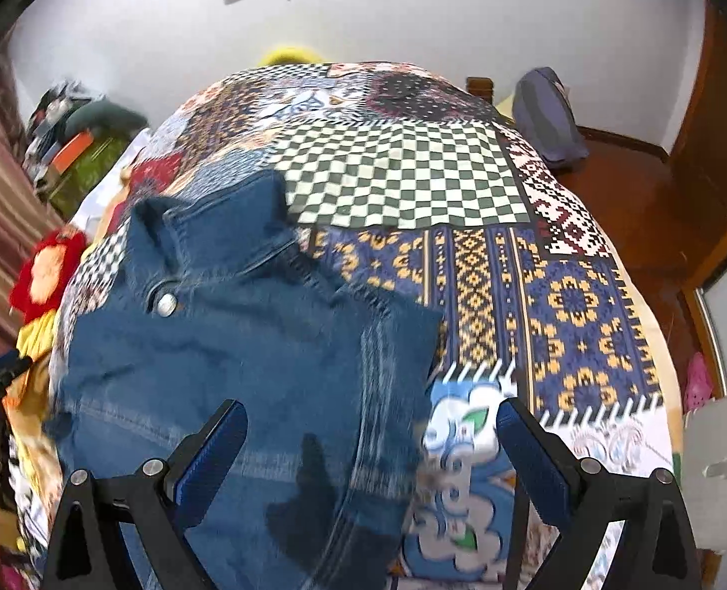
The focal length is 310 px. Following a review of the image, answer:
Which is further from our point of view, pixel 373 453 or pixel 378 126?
pixel 378 126

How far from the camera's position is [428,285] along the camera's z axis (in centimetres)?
22.2

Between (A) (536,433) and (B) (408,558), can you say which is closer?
(A) (536,433)

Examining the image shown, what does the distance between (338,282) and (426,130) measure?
0.241 m

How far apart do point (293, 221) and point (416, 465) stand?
224 millimetres

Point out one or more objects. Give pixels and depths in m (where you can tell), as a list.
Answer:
- door [693,184]
- jacket [247,369]: 0.203 m
- grey bag [547,120]: 0.948 m

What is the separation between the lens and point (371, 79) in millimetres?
477

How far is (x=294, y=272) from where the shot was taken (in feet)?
0.753

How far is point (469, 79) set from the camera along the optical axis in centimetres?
60.4

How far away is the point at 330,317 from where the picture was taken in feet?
0.701

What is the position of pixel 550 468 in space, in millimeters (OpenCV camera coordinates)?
(50, 46, 61)

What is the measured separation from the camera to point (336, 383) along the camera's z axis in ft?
0.606

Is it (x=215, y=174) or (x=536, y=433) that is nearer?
(x=536, y=433)

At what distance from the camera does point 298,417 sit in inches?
6.84

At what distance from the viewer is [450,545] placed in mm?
127

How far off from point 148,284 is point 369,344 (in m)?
0.212

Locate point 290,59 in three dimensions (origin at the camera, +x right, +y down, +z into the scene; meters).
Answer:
(-0.324, -1.044, 1.027)

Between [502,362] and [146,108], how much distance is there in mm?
1907
